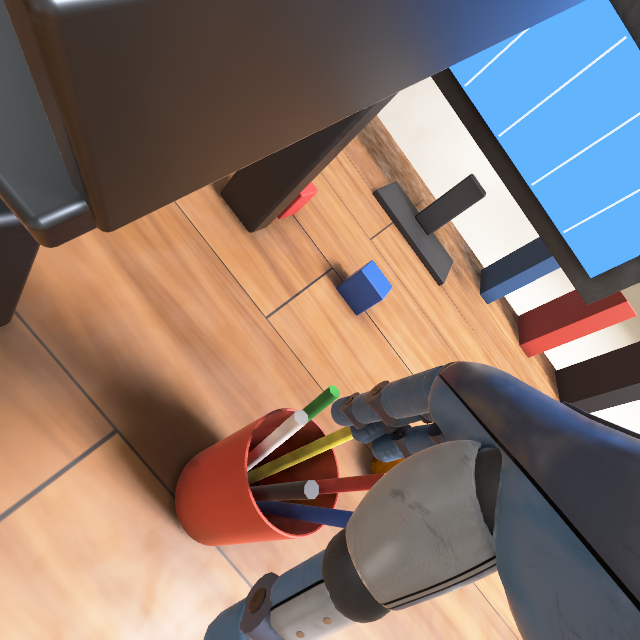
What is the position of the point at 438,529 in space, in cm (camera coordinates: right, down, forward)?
(2.3, 4.0, 6.8)

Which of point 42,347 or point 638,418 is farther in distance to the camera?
point 638,418

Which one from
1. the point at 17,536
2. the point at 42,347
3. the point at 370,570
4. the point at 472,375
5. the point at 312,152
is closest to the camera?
the point at 370,570

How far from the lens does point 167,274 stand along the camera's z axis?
1.042 feet

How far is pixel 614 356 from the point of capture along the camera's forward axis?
1132 millimetres

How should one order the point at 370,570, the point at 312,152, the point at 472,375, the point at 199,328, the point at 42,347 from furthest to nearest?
the point at 312,152 → the point at 199,328 → the point at 42,347 → the point at 472,375 → the point at 370,570

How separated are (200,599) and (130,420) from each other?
0.394 ft

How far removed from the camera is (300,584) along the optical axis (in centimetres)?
8.6

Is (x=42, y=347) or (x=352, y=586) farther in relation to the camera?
(x=42, y=347)

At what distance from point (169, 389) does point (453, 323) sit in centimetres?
64.5

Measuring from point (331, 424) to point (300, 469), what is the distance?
0.415ft

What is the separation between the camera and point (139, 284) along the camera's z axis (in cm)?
29.4

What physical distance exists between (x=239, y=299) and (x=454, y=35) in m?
0.297

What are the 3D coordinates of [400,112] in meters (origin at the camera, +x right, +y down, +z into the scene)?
(0.449, -1.157, 1.995)

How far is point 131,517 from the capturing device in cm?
21.7

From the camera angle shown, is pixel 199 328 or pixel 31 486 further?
pixel 199 328

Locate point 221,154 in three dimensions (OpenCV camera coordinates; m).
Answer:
(-0.019, -0.032, 0.069)

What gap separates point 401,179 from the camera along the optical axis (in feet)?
3.391

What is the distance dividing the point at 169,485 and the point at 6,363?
4.83 inches

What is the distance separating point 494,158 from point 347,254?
0.442 m

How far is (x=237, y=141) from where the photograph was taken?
69 mm

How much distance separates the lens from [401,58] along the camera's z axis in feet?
0.287

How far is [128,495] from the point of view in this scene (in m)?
0.221
